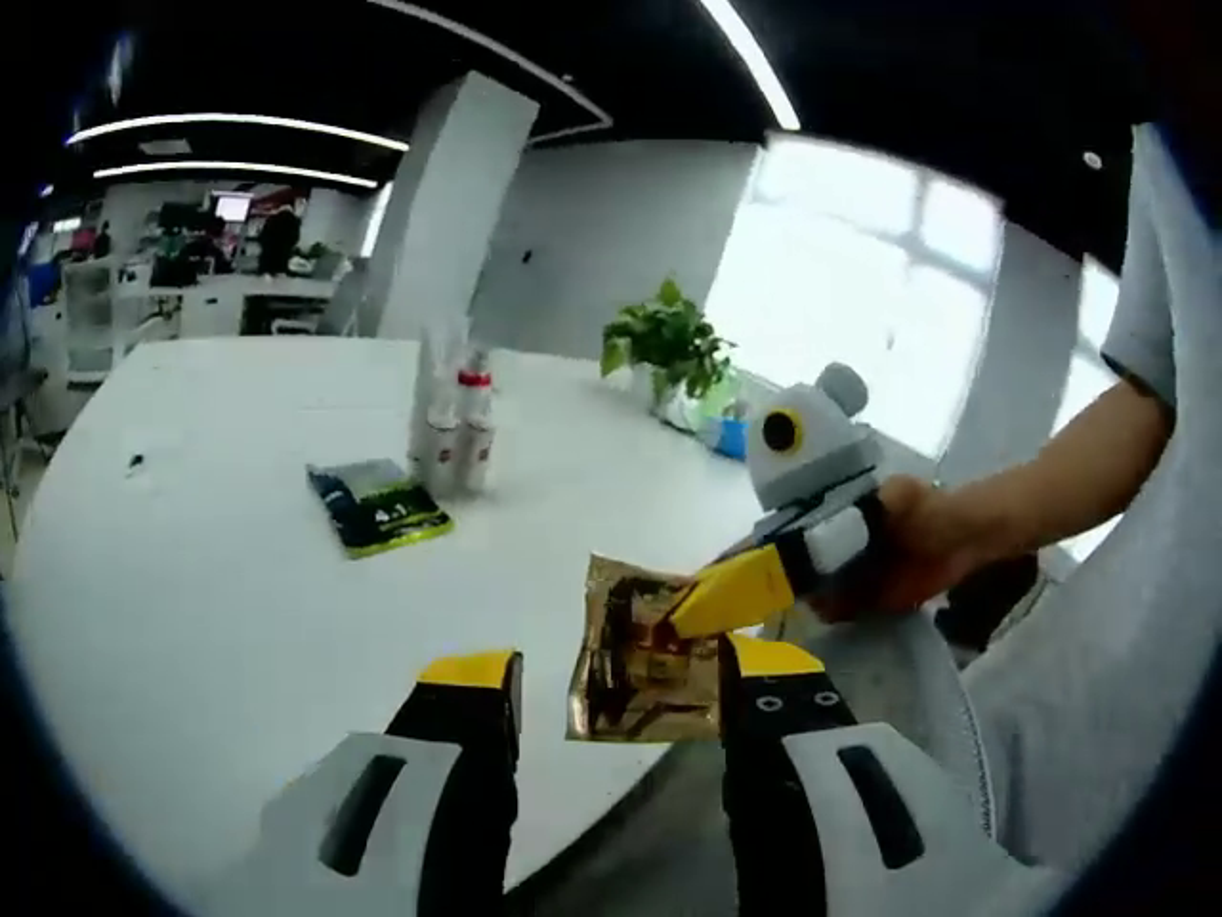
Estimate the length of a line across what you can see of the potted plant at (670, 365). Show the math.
Physical size ~ 35.5 cm
Edges: (623, 310), (698, 397)
Size in the image = sqrt((698 - 623)**2 + (397 - 310)**2) = 115 px
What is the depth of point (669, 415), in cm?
109.3
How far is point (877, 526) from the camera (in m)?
0.182
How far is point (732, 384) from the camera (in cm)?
125.9
